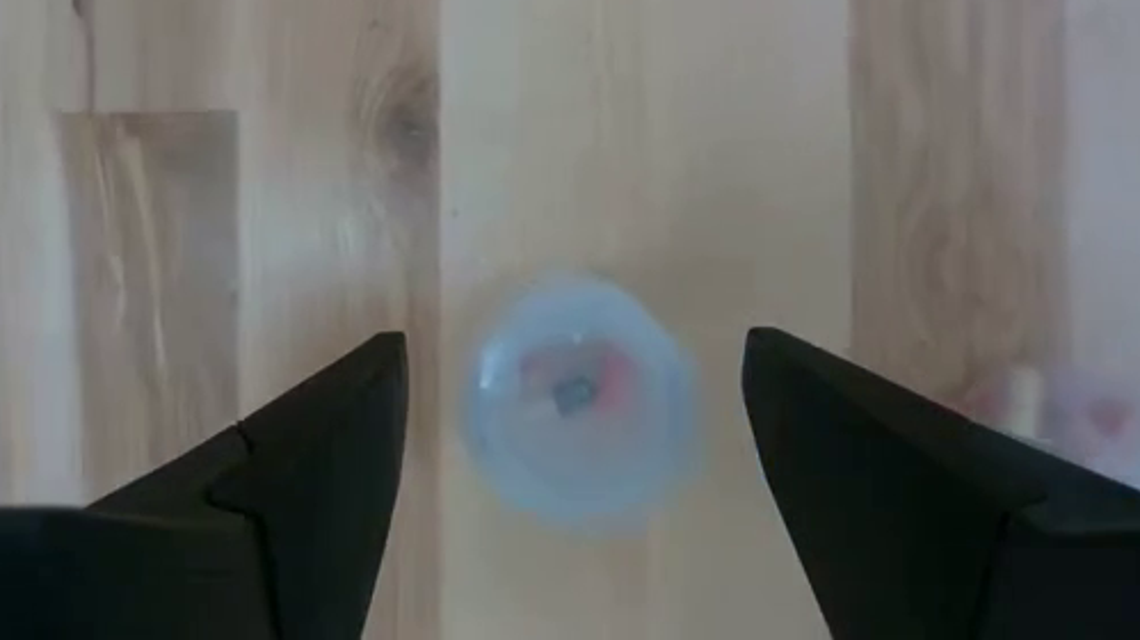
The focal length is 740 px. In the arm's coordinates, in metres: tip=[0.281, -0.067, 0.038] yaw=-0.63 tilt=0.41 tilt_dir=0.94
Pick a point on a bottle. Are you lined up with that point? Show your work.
Bottle: at (579, 396)
Going straight down, the gripper lands at: (556, 340)
Error right in the image ≈ 0.005 m
Error up in the image ≈ -0.012 m
Image right, in the arm's axes = (cos(yaw), sin(yaw)) = (cos(-0.63), sin(-0.63)) = (0.808, -0.589)
Image up, in the arm's axes = (-sin(yaw), cos(yaw)) = (0.589, 0.808)
Move = error right × image right + error up × image up = 0.005 × (0.808, -0.589) + (-0.012) × (0.589, 0.808) = (-0.003, -0.013) m
New position = tip + move = (0.281, -0.067) + (-0.003, -0.013) = (0.278, -0.080) m
Distance to move = √((-0.003)² + (-0.013)²) = 0.013 m
Lined up (within 0.02 m)? 0.013 < 0.02, so yes
